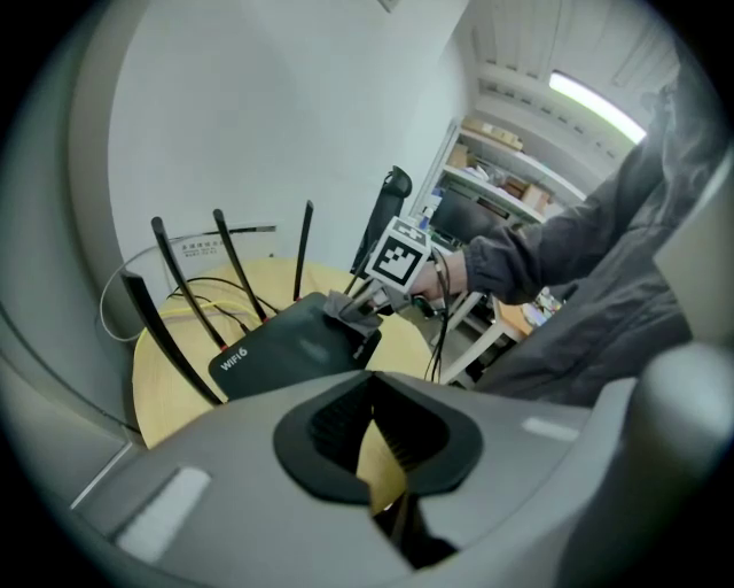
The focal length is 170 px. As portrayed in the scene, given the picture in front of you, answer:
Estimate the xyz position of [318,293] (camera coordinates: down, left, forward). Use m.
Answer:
(0.001, 0.107, 0.359)

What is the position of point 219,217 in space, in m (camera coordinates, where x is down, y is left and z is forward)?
(-0.074, 0.146, 0.130)

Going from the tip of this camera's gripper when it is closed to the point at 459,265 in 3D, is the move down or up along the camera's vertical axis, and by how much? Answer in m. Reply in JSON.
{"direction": "up", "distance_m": 0.091}

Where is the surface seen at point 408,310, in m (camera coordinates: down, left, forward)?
(0.027, -0.060, 0.254)

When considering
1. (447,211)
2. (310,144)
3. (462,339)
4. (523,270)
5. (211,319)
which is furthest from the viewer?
(462,339)

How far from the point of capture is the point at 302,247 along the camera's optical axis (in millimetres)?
272

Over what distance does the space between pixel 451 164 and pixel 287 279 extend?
6.231ft

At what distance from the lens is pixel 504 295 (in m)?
0.219

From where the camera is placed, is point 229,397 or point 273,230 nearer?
point 229,397

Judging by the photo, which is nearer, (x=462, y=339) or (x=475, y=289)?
(x=475, y=289)

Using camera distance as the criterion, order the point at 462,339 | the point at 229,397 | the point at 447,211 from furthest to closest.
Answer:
1. the point at 462,339
2. the point at 447,211
3. the point at 229,397

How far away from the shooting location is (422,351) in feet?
1.303

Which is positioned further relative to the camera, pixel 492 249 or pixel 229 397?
pixel 492 249

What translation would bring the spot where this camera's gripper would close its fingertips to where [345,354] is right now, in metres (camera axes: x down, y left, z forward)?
(0.045, 0.045, 0.157)

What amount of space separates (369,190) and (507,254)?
27.33 inches

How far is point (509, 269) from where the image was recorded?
7.80 inches

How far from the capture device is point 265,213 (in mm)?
415

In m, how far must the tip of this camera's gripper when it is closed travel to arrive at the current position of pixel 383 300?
0.158

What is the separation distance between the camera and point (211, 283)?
1.017 feet

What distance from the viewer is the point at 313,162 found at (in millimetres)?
436

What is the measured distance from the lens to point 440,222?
4.743 feet

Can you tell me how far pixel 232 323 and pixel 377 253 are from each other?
0.288m

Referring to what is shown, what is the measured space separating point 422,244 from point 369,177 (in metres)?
0.631

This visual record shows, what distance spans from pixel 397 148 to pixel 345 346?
35.40 inches

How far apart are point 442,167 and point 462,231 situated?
2.359 ft

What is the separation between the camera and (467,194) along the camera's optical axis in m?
1.855

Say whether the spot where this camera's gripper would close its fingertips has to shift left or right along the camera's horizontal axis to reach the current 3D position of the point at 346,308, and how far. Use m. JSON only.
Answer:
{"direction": "left", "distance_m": 0.046}
